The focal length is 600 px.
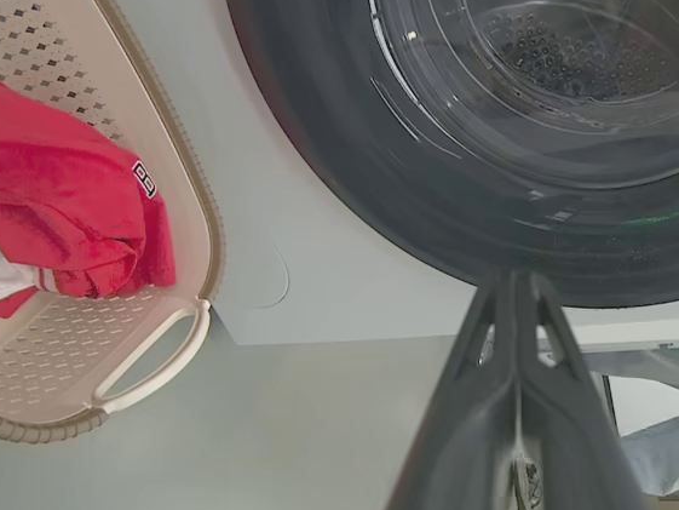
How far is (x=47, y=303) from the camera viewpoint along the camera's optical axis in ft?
1.57

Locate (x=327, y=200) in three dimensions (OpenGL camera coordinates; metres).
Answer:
(-0.009, 0.043, -0.512)

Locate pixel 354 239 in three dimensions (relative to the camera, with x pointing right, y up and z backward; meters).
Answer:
(0.013, 0.012, -0.528)

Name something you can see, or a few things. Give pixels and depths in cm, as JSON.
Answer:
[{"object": "door", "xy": [614, 4], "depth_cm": 37.4}, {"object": "basket", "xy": [34, 27], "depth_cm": 43.8}]

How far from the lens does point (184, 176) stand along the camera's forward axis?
1.582ft

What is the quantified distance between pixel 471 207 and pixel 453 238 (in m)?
0.03

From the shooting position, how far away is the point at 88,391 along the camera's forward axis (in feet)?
1.33

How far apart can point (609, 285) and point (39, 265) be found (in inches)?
14.15

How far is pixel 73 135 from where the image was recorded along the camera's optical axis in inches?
16.07

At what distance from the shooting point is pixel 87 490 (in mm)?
561

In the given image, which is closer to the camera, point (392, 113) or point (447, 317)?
point (392, 113)

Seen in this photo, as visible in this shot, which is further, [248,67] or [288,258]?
[288,258]

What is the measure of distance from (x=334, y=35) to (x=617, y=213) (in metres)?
0.23

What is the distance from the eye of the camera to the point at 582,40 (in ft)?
1.29

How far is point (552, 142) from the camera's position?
1.404ft

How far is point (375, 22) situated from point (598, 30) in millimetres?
158

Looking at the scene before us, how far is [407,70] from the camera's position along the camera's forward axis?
41.9 cm
